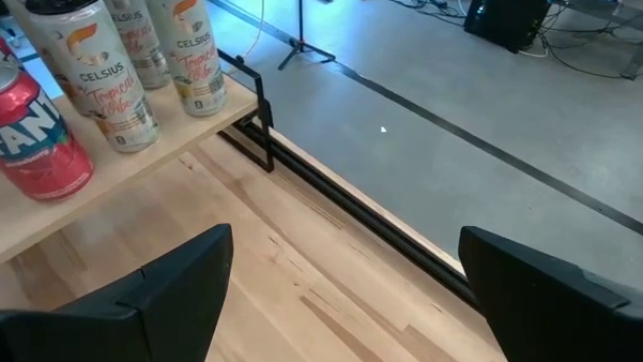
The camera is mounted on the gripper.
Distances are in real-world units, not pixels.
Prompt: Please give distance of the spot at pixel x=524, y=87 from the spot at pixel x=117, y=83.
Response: Roughly 2.46 meters.

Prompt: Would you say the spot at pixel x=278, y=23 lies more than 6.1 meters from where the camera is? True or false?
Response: False.

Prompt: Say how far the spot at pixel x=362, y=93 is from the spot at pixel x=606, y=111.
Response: Roughly 1.47 meters.

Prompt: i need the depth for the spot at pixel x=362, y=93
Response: Roughly 2.14 meters.

